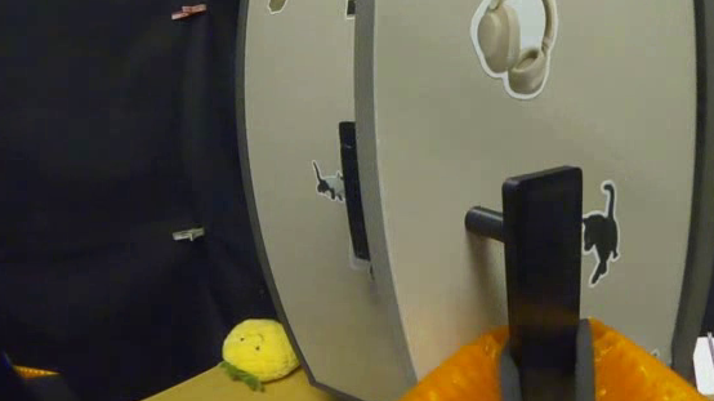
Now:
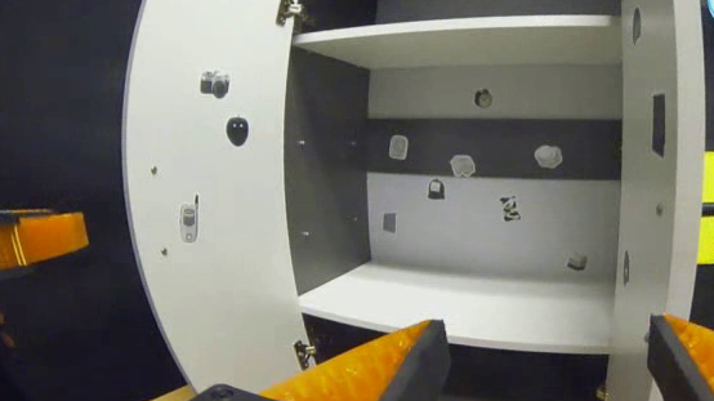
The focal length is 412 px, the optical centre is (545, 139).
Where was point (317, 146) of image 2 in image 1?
hidden
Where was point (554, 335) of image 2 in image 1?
hidden
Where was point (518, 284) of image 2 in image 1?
hidden
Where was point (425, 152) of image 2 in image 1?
hidden
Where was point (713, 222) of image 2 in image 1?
out of view
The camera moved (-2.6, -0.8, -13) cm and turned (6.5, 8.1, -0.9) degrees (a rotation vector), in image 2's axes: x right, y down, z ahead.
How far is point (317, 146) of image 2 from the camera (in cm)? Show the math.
In image 1: hidden, so can't triangulate
Estimated depth ≈ 62.3 cm
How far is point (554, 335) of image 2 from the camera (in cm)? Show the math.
In image 1: hidden, so can't triangulate
Estimated depth ≈ 49.2 cm
